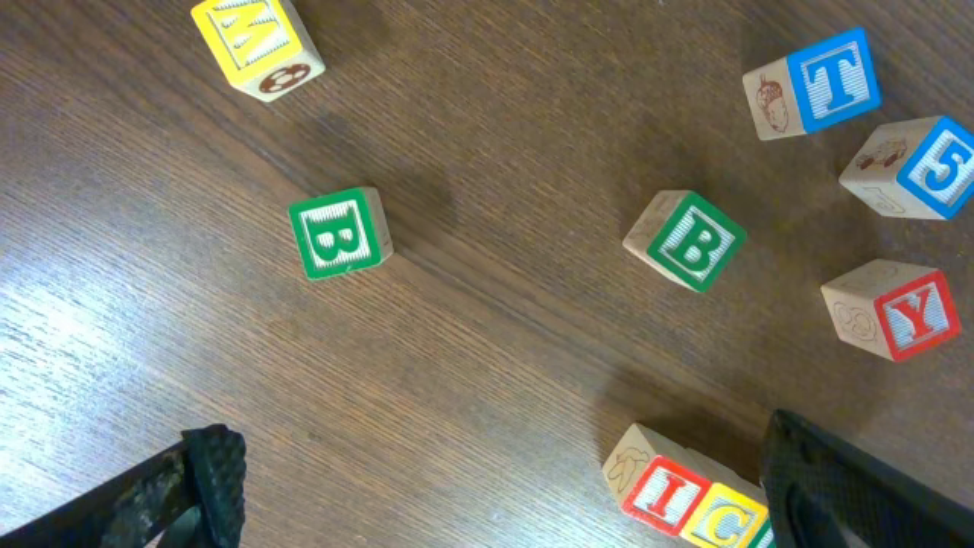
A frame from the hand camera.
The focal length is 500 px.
> Quick one: gripper-relative move to the block at (810, 90), all three components?
Right by 0.123 m, up by 0.054 m, forward by 0.126 m
> Distance from the jaw tips to the wooden cube at (891, 302) along the approach axis?
0.104 m
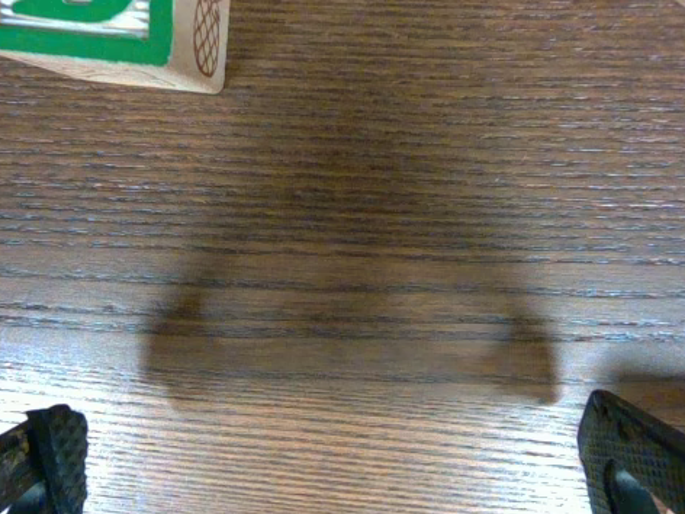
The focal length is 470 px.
> Quick one: gripper-relative move to the block at (132, 42), all three components?
Left by 0.025 m, up by 0.071 m, forward by 0.002 m
